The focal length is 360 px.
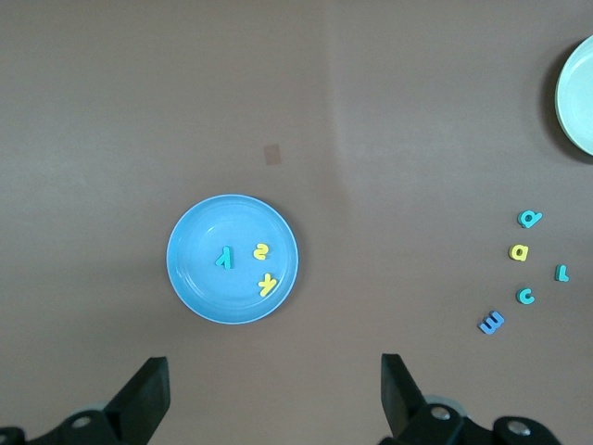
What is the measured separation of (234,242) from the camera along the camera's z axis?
55.7cm

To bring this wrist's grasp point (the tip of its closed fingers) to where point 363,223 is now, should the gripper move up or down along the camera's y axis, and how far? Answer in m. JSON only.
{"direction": "up", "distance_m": 0.067}

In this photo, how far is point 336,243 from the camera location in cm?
56.3

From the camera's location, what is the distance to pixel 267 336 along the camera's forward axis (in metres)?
0.573

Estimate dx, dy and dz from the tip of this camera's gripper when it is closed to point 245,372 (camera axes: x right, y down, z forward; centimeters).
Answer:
(-7.7, 17.2, 41.2)

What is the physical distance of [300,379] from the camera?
0.579 metres

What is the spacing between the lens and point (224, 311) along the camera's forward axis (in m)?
0.558

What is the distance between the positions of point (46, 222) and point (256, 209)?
328 mm

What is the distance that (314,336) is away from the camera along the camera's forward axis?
0.574 metres

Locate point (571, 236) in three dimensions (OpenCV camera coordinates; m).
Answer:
(0.433, 0.016, 0.567)

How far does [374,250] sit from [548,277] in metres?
0.284

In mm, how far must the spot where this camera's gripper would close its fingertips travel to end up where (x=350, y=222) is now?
413

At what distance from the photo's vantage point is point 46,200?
55.2 cm

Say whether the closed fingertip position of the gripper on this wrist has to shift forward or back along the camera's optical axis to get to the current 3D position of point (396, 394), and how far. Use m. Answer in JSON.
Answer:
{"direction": "back", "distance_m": 0.041}

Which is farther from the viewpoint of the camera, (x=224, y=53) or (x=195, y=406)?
(x=195, y=406)

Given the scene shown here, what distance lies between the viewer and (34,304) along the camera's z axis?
1.849ft

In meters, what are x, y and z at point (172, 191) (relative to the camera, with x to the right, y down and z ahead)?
(-0.196, -0.054, 0.554)

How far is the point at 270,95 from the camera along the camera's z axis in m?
0.544

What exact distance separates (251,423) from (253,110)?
49.9cm

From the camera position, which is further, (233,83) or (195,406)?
(195,406)

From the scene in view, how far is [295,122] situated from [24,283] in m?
0.494

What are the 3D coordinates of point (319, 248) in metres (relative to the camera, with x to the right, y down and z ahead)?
(0.031, 0.035, 0.564)

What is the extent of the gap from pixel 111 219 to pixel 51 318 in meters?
0.188

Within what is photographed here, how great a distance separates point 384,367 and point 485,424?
588mm
